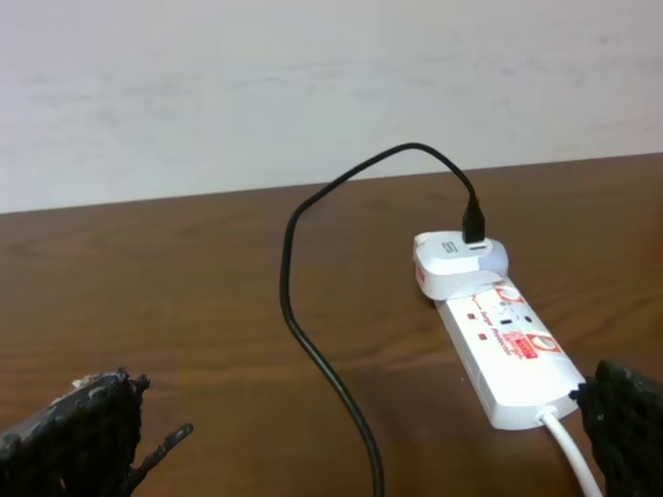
From the lens, the spot at (600, 111) is about 61 cm away.
From the lens, the spot at (399, 105) is about 58 cm away.
From the lens, the spot at (178, 409) is about 30 cm away.
From the lens, the spot at (165, 195) is about 61 cm away.
